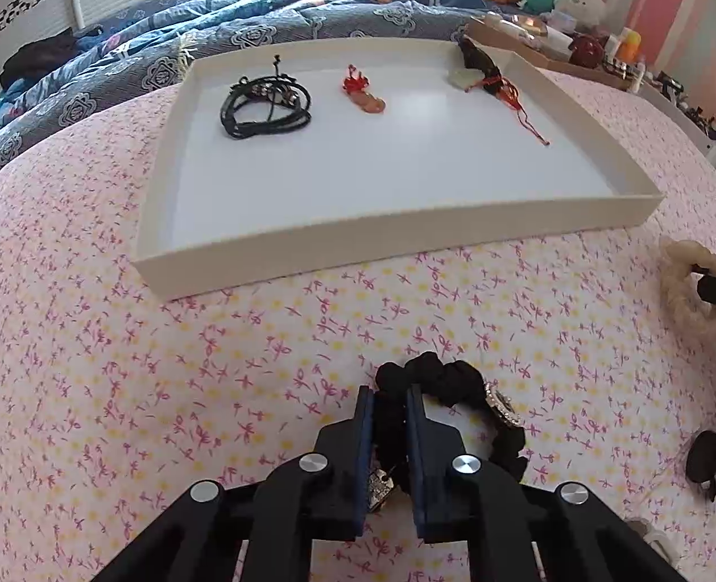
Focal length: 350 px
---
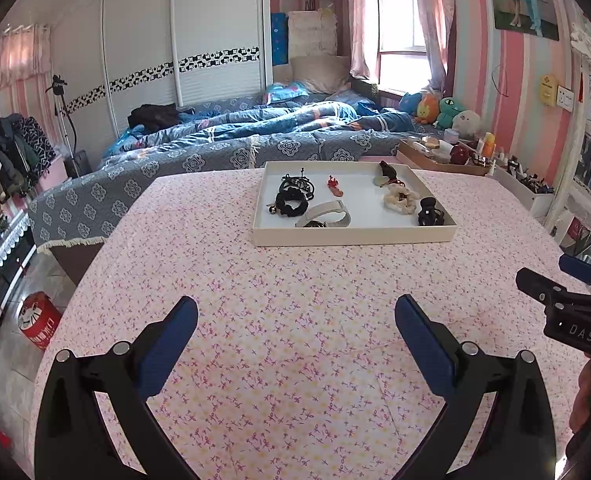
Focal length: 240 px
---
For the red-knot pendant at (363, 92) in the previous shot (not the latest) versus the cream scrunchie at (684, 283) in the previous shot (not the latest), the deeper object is the red-knot pendant.
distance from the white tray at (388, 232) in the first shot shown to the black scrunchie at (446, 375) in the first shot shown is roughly 6.6cm
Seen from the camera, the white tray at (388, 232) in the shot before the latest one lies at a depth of 15.3cm.
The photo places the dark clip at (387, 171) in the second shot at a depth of 49.9cm.
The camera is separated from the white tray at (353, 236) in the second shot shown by 34.0cm.
